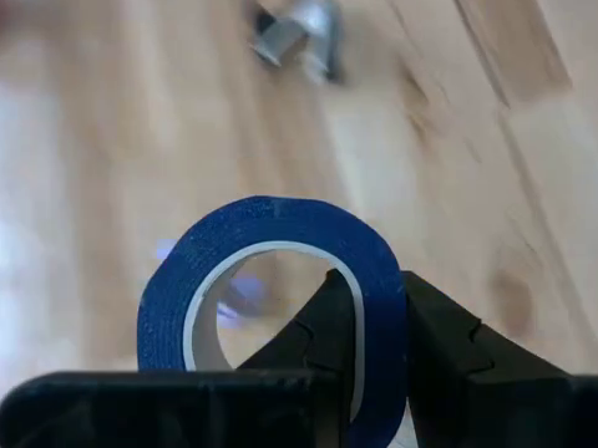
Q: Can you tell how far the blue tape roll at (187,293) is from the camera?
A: Around 89 mm.
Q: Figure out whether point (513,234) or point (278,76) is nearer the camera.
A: Point (513,234).
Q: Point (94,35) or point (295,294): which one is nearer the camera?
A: Point (295,294).
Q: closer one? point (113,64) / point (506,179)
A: Point (506,179).
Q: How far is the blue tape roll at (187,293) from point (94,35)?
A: Around 254 mm.
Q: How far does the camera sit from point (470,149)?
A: Around 210 mm.
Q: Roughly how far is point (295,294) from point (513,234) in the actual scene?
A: Around 119 mm.
